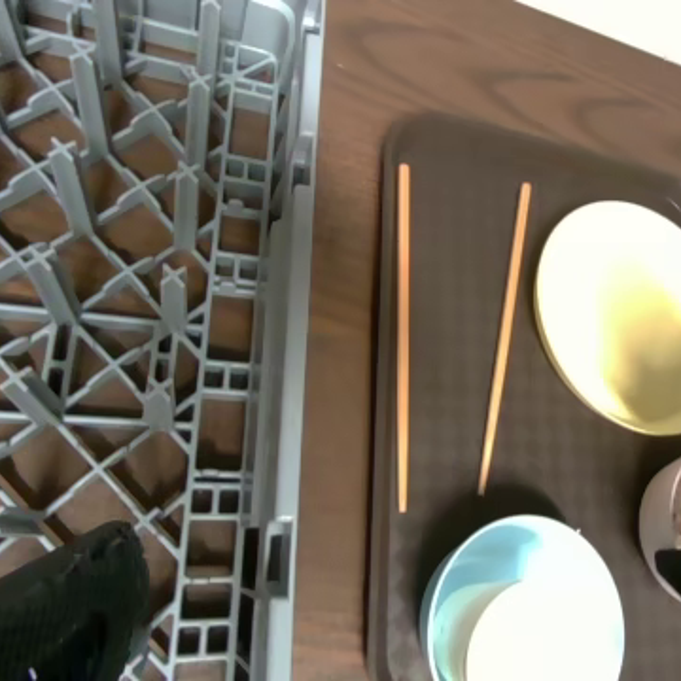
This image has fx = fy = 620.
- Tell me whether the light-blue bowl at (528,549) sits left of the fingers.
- no
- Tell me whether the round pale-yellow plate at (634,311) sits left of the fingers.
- no
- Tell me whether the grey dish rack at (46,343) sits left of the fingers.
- yes
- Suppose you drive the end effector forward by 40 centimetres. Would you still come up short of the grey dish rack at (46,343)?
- no
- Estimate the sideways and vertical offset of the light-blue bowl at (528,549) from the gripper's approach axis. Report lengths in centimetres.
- To center the light-blue bowl at (528,549) on the tool axis, the gripper moves 6.1 centimetres to the right and 19.9 centimetres down.
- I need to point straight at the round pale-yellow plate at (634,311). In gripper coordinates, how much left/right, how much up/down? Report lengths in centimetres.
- Move 16.2 centimetres to the right and 11.7 centimetres down.
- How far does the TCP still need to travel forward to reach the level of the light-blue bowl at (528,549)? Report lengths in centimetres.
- Estimated 20.2 centimetres.
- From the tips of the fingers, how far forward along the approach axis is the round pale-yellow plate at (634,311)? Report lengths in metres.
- About 0.369 metres along the axis.
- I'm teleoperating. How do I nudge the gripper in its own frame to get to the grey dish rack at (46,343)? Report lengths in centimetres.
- In the end effector's frame, the offset from the fingertips to the grey dish rack at (46,343) is 19.6 centimetres to the left, 6.8 centimetres down and 21.2 centimetres forward.
